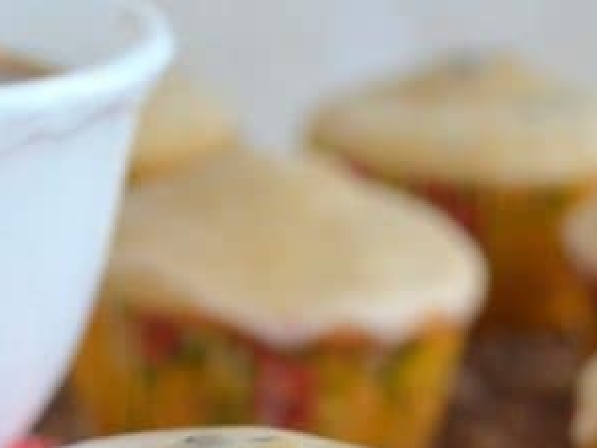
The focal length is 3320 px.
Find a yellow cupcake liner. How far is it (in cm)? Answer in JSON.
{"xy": [263, 380], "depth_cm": 57.1}
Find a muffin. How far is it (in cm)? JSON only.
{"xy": [279, 307], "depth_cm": 55.9}
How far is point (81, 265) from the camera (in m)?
0.438
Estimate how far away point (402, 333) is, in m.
0.565
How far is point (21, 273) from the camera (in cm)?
42.4
